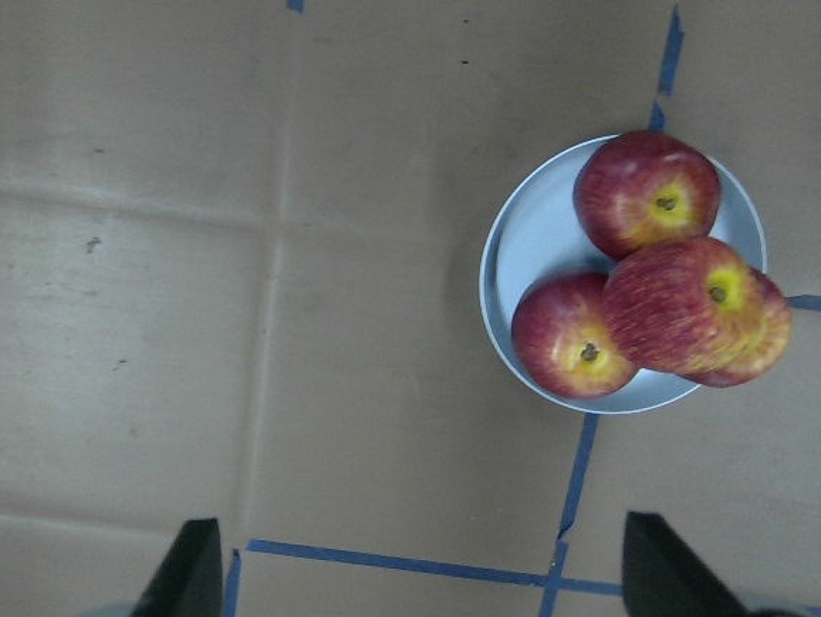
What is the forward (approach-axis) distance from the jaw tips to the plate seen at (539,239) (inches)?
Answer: around 10.8in
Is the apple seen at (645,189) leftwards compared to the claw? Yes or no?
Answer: no
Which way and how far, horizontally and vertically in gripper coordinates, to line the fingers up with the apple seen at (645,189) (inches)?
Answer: right: 5.4in, then up: 3.8in
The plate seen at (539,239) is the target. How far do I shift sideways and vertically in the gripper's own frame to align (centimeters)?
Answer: right: 9.7cm, then up: 6.8cm
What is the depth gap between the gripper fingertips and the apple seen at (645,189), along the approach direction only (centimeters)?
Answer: around 20.5cm
